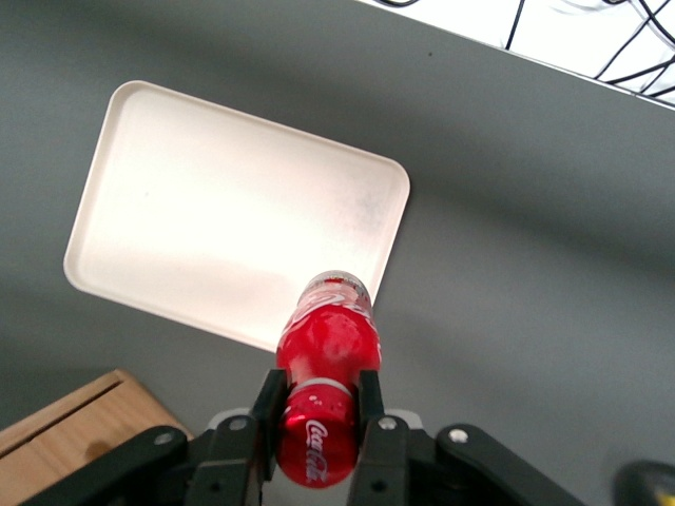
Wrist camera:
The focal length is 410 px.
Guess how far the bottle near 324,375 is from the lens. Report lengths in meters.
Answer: 0.144 m from the camera.
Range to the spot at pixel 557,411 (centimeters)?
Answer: The camera is 52.0 cm from the spot at pixel 557,411.
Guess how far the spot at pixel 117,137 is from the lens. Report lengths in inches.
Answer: 19.9 in from the camera.
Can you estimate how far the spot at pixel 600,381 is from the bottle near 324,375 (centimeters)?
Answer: About 51.9 cm apart.
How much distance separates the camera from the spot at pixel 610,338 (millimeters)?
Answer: About 515 mm from the camera.
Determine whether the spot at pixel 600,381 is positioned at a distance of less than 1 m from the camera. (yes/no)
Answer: yes
